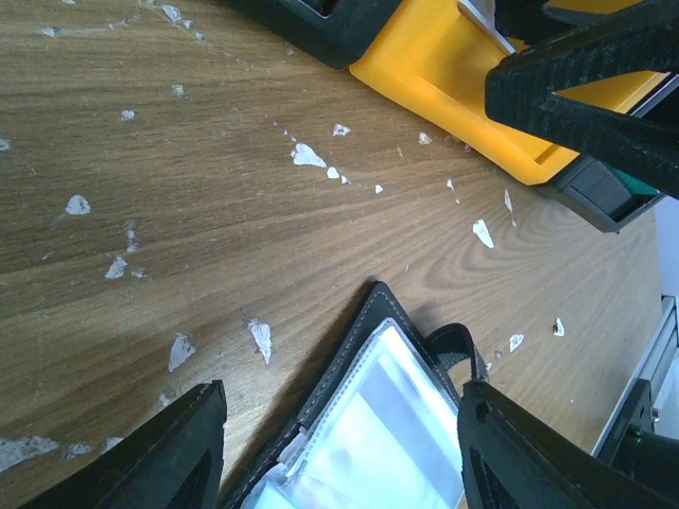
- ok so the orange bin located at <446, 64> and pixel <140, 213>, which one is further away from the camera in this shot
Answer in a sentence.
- The orange bin located at <446, 64>, it's more distant.
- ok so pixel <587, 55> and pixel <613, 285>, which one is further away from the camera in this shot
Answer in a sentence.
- Pixel <613, 285>, it's more distant.
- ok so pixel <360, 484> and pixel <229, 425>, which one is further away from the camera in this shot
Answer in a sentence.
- Pixel <360, 484>, it's more distant.
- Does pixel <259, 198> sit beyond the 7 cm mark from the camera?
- Yes
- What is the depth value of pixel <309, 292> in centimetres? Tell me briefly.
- 13.5 cm, roughly.
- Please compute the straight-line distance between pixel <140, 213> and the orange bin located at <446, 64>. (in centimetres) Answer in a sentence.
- I'd say 9.9 cm.
